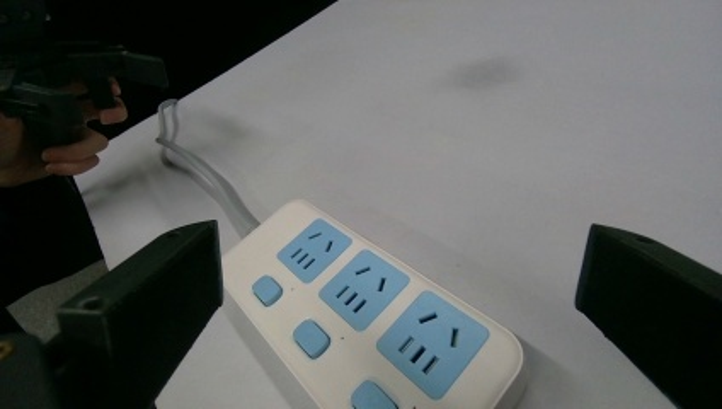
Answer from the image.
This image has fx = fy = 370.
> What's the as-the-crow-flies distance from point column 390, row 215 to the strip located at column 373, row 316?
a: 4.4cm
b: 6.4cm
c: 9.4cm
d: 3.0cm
c
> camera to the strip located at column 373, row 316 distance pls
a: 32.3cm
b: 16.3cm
b
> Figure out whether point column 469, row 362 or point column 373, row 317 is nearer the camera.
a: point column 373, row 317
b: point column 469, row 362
b
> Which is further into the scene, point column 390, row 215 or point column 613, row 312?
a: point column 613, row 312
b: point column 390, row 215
b
